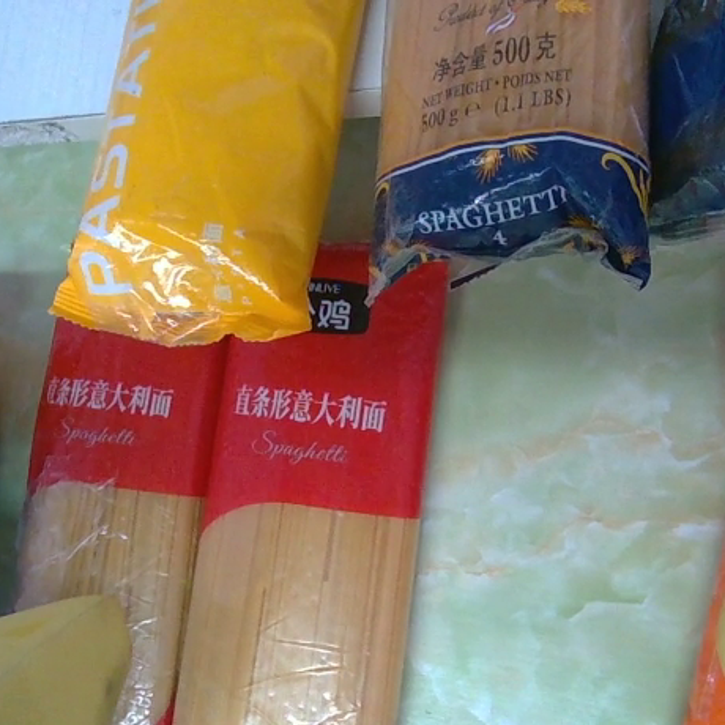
Query: If my eyes are on the yellow pack seen at [208, 193] and I'm where the camera is, should I glance left or right to spot the windowed spaghetti pack seen at [513, 145]?
Result: Right
Query: If the camera image is displayed rotated a half-turn, which side, left or right, would the long narrow red-labelled spaghetti pack seen at [303, 582] be on relative to the windowed spaghetti pack seen at [513, 145]?
Result: Right
Query: Which side should I shove the yellow pack seen at [208, 193] from, left or right, so it slides out of the frame across the closer side edge?
Result: Right
Query: When a scanner sweeps this picture from top to bottom, does it reach the long narrow red-labelled spaghetti pack seen at [303, 582] later than the windowed spaghetti pack seen at [513, 145]?
Result: Yes
Query: Cropping in from just one edge, from which edge, bottom or top, would the long narrow red-labelled spaghetti pack seen at [303, 582] survive longer than the yellow pack seen at [208, 193]?
Result: Top
Query: By the rule that equal-sized things look smaller with distance, which of two equal-sized objects at these positions would seem smallest, the long narrow red-labelled spaghetti pack seen at [303, 582] or the windowed spaghetti pack seen at [513, 145]?
Result: The long narrow red-labelled spaghetti pack
